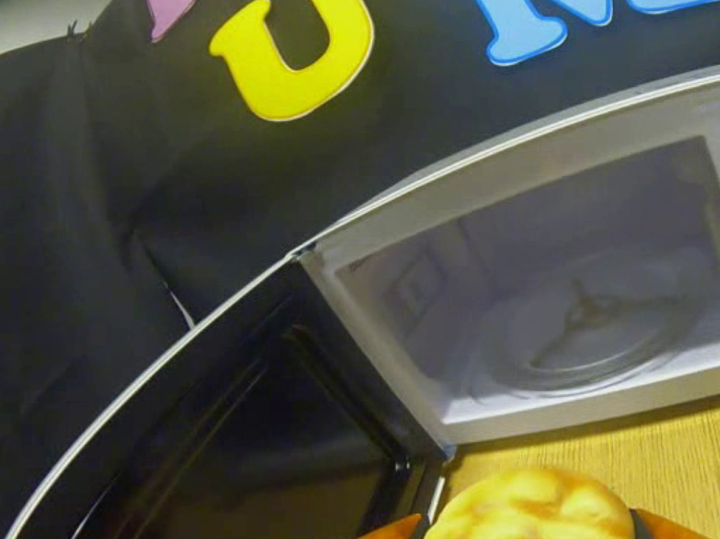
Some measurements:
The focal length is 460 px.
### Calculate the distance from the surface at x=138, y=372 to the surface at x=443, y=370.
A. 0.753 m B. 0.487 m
A. 0.753 m

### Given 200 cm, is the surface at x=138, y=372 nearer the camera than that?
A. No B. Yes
B. Yes

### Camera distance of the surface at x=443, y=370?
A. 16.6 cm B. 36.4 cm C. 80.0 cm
B. 36.4 cm

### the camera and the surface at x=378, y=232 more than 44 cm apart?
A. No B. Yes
A. No

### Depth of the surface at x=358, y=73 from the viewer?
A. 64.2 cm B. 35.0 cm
A. 64.2 cm

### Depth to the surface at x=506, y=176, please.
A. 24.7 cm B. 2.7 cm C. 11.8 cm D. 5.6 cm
A. 24.7 cm

